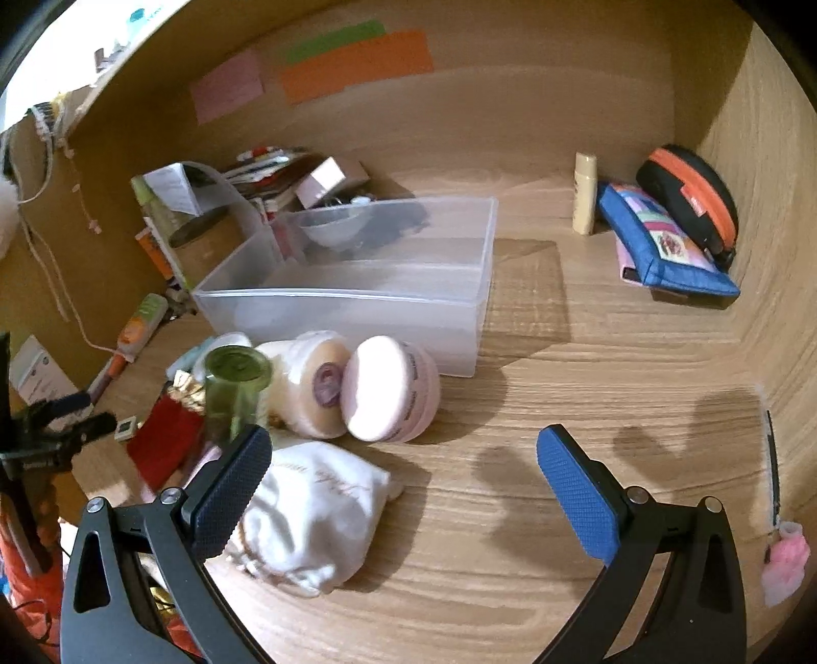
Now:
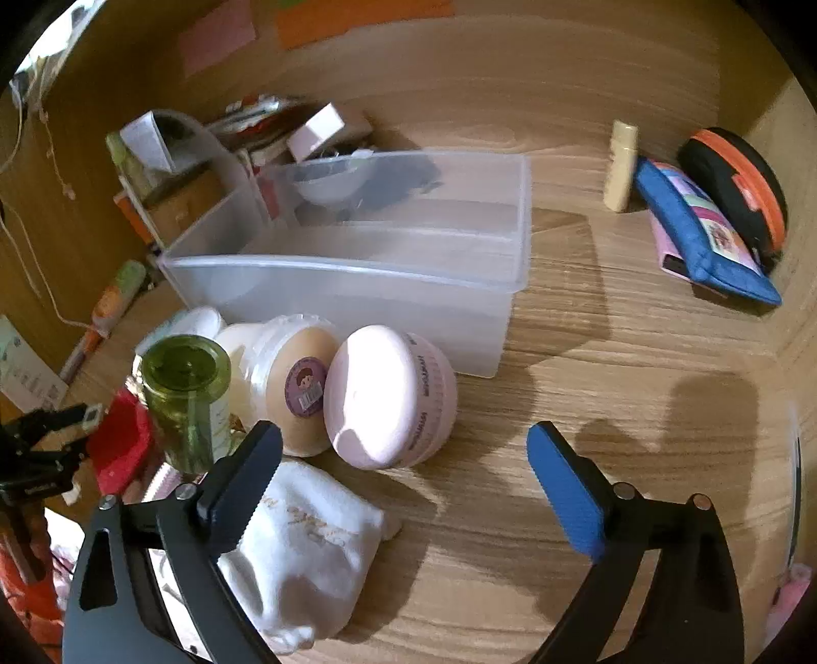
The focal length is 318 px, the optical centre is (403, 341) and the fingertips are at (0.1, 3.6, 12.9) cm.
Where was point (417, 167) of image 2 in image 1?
[408, 211]
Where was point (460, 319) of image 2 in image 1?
[440, 331]
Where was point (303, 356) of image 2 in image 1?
[324, 361]
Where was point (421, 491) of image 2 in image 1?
[417, 463]
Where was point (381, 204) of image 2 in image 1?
[379, 244]
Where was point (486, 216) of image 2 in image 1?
[462, 249]
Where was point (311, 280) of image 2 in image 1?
[324, 306]
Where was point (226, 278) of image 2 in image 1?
[251, 307]
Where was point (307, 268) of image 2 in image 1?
[320, 297]
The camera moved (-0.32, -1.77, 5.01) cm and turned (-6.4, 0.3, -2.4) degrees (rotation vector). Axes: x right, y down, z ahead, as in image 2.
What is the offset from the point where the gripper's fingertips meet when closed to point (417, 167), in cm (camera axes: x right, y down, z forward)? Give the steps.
Same point in image 1: (408, 211)
Lens distortion: too large to triangulate
Estimated depth ≈ 23.4 cm
Right of the camera ≈ 1.2 cm
Down from the camera ≈ -14.4 cm
Offset = (right, down, depth) - fingertips = (1.2, -14.4, 23.4) - (0.1, 3.6, 12.9) = (1.1, -18.0, 10.5) cm
Would closing now pinch that exact spot? no
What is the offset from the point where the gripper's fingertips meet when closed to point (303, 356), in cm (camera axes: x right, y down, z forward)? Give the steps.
Same point in image 1: (324, 361)
Lens distortion: small
Corrected for the turn = (324, 361) rotated by (6.4, -0.3, 2.4) degrees = (322, 322)
Disparity in y = 322 - 356 = -34 px
Pixels from centre = 322 - 341 = -19 px
Depth = (focal length * move down - pixels from centre * move ahead) / disparity = (318 * (-1.77) - (-19) * 5.01) / (-34) = (-562.86 - (-95.19)) / (-34) = -467.67 / (-34) = 13.8 cm
Right of the camera ≈ -4.5 cm
Down from the camera ≈ 0.7 cm
Offset = (right, down, depth) - fingertips = (-4.5, 0.7, 13.8) - (0.1, 3.6, 12.9) = (-4.6, -2.9, 0.9) cm
Would closing now pinch that exact spot? no
